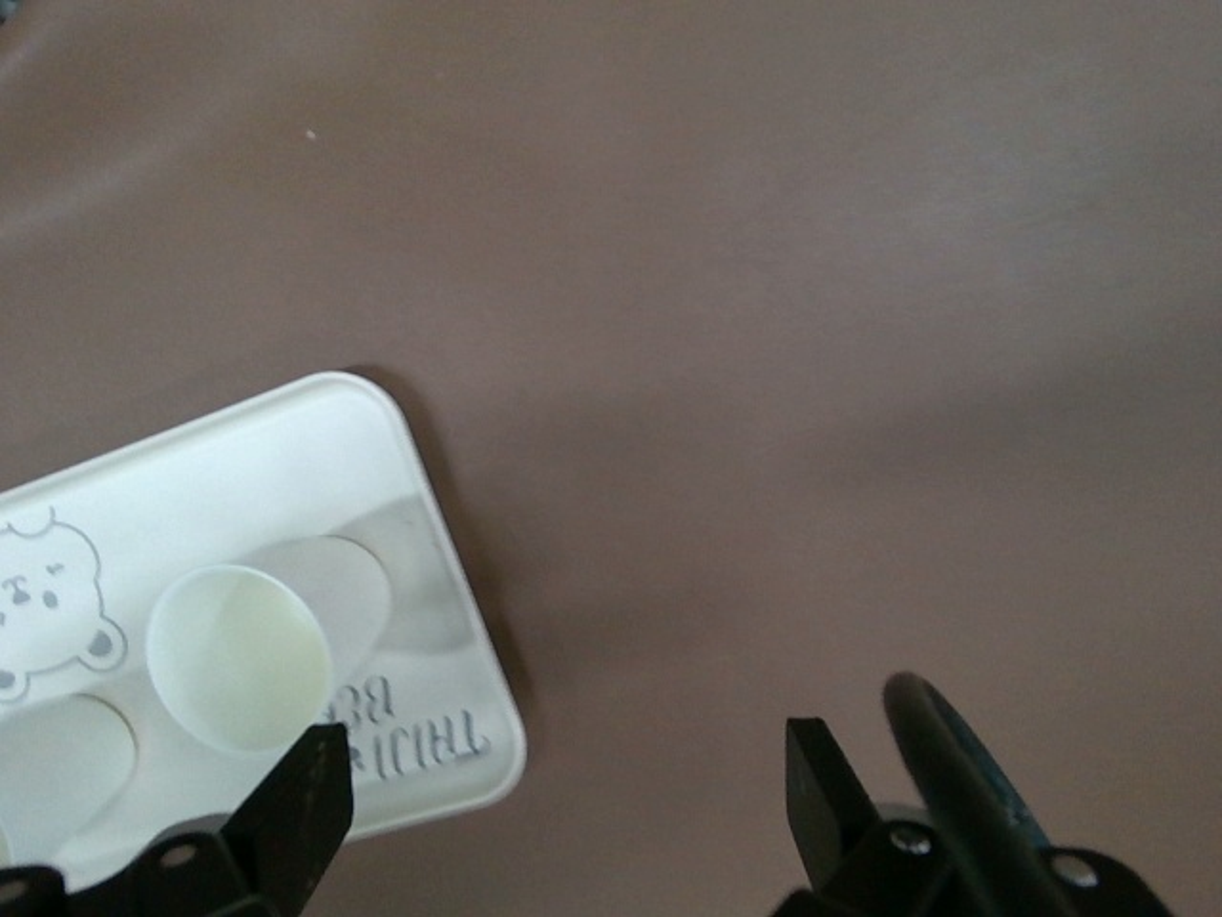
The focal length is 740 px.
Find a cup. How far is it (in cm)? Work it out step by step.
Position in the image: (65, 749)
Opposite edges: (67, 698), (67, 839)
Size in the image = 839 − 698 = 141 px
True size ≈ 7.0 cm
Distance = focal length × true size / size in the image = 740 × 7.0 / 141 = 36.7 cm
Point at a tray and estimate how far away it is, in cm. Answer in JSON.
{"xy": [316, 457], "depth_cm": 34.8}
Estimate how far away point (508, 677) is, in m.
0.360
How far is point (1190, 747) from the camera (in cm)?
32.8
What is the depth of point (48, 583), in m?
0.374
